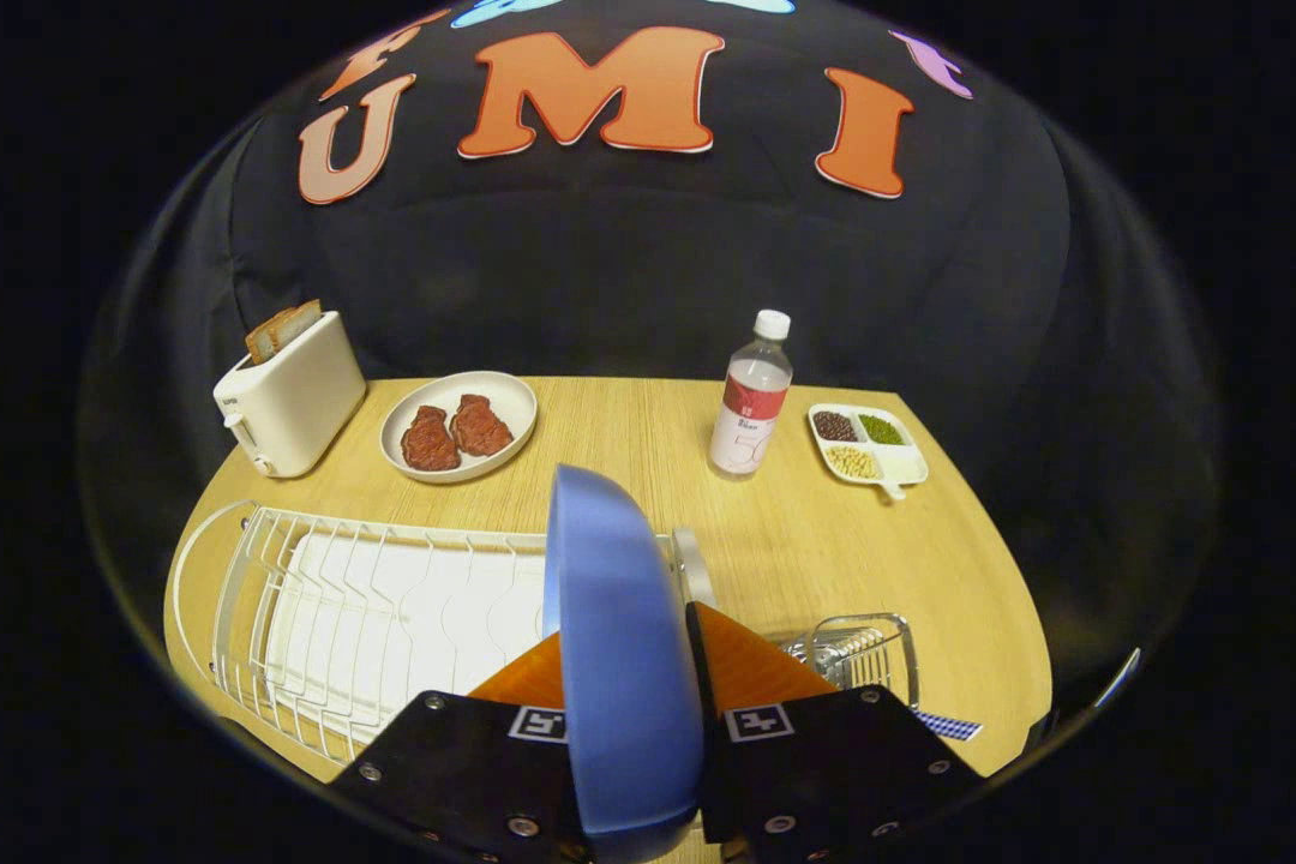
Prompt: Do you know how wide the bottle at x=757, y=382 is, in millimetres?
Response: 52

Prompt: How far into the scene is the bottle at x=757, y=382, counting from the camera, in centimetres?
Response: 31.1

